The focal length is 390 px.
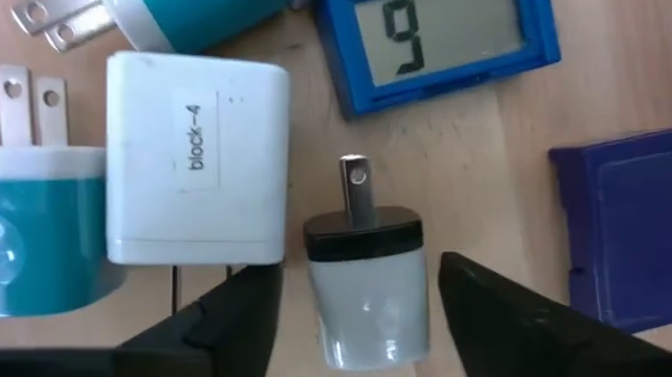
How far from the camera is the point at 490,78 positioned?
0.359 feet

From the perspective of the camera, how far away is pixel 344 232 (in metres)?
0.09

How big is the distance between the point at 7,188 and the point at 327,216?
0.07 m

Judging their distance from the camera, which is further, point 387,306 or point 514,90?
point 514,90

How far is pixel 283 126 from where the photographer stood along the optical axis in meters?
0.09

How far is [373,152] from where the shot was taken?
114 mm

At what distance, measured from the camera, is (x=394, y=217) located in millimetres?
96

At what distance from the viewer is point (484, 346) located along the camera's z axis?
0.269ft

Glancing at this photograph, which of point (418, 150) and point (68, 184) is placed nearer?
point (68, 184)

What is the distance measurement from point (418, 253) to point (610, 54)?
0.10 meters

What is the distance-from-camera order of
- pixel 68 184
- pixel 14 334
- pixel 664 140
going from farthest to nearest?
pixel 664 140
pixel 14 334
pixel 68 184

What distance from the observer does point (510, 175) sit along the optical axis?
0.405 ft

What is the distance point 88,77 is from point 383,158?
8.2 cm

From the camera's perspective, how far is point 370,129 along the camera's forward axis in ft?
0.37

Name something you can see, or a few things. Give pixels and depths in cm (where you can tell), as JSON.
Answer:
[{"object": "dark blue block", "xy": [631, 225], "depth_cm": 12.0}, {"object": "black band", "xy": [364, 235]}]

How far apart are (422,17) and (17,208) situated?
4.00 inches

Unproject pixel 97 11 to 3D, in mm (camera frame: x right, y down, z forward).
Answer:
(-57, -42, 91)

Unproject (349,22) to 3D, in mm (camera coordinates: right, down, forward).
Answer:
(3, -42, 99)
